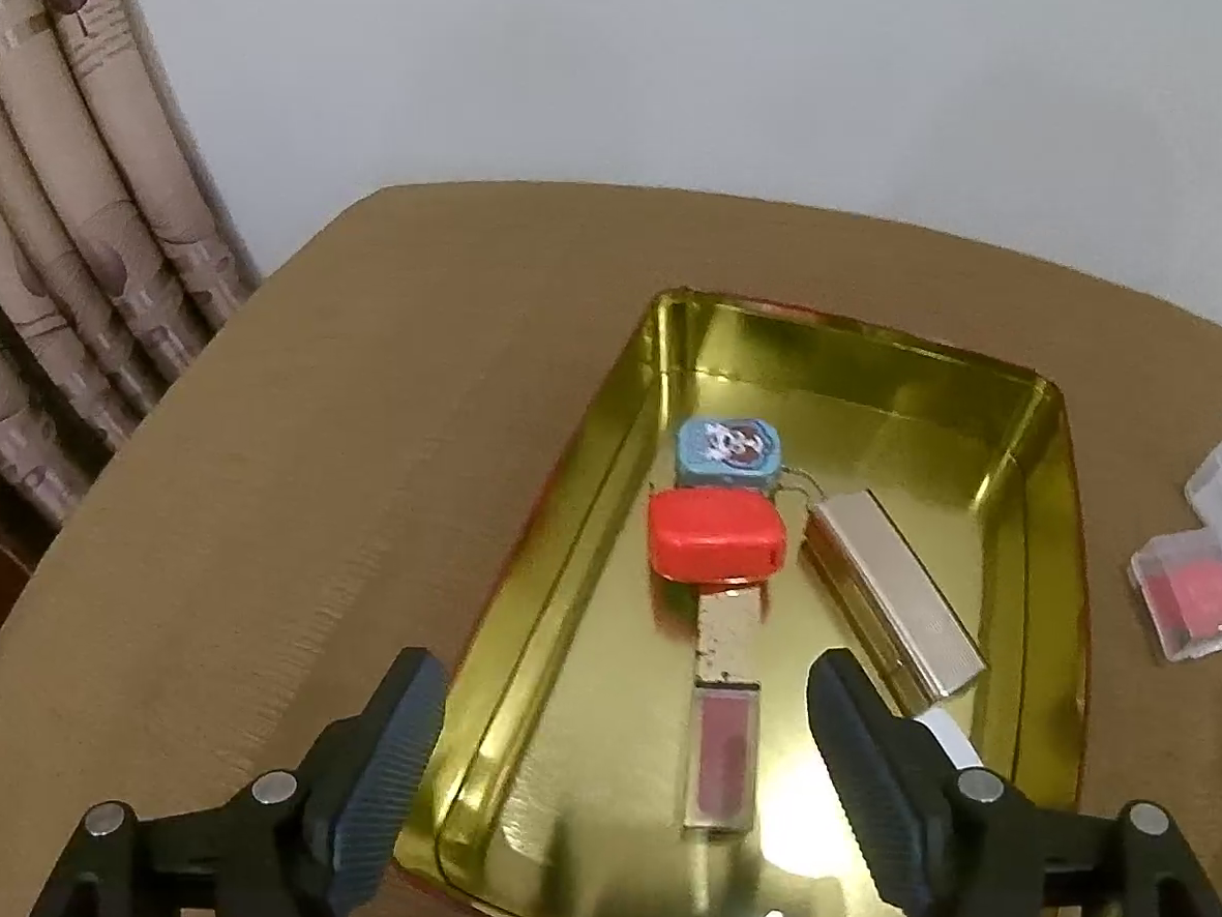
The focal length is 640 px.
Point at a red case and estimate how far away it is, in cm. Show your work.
Location: (714, 535)
Endpoints: (648, 539), (786, 539)
Size in pixels = 786 - 648 = 138 px
True size: about 4.5 cm
Depth = focal length * true size / size in pixels = 640 * 4.5 / 138 = 20.9 cm
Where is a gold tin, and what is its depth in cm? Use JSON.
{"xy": [1057, 535], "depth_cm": 18.6}
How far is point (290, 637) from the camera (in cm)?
23.0
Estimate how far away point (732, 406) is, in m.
0.276
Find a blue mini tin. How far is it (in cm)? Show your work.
Location: (729, 452)
Endpoints: (675, 453), (781, 457)
Size in pixels = sqrt((781 - 675)^2 + (457 - 453)^2) = 106 px
True size: about 4.0 cm
Depth = focal length * true size / size in pixels = 640 * 4.0 / 106 = 24.2 cm
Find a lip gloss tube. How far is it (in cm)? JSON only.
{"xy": [722, 721], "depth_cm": 17.8}
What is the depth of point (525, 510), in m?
0.257
